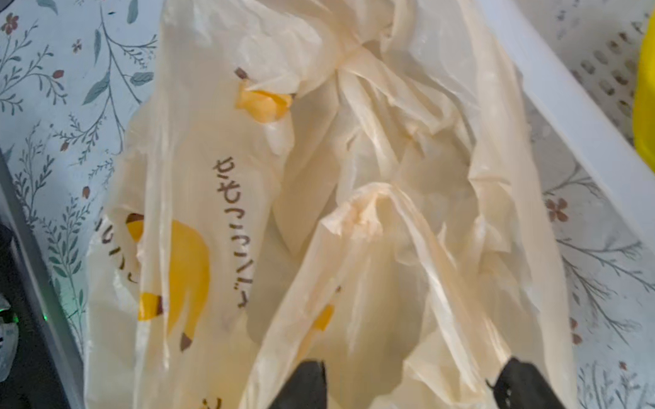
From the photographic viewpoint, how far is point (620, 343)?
0.210 m

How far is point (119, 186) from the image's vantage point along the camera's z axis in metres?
0.230

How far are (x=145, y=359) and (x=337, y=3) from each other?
17.2 cm

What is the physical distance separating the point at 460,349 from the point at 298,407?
98mm

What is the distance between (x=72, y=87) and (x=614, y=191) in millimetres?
404

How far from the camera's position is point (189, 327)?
200mm

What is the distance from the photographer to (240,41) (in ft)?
0.688

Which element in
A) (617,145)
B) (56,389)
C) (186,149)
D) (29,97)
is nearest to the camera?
(617,145)

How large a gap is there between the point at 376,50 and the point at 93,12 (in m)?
0.272

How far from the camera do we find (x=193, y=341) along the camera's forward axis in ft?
0.657

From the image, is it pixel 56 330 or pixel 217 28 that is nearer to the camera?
pixel 217 28

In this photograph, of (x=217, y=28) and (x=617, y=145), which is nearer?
(x=617, y=145)

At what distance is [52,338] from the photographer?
354 mm

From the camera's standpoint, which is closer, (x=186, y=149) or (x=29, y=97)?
(x=186, y=149)

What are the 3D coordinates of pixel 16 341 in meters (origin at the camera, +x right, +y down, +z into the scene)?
(-0.204, 0.083, 0.353)

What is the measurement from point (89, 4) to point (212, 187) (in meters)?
0.278

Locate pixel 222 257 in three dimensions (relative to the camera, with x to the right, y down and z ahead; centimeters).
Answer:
(-4.5, 2.0, 21.1)

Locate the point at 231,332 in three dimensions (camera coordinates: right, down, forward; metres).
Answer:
(-0.040, 0.052, 0.212)

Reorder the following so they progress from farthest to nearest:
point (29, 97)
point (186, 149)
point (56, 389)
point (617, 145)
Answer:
point (29, 97), point (56, 389), point (186, 149), point (617, 145)

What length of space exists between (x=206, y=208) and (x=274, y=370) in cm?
7.3

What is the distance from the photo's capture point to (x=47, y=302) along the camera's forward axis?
36.1cm

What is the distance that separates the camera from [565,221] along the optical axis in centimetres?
22.7

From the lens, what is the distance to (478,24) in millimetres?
168
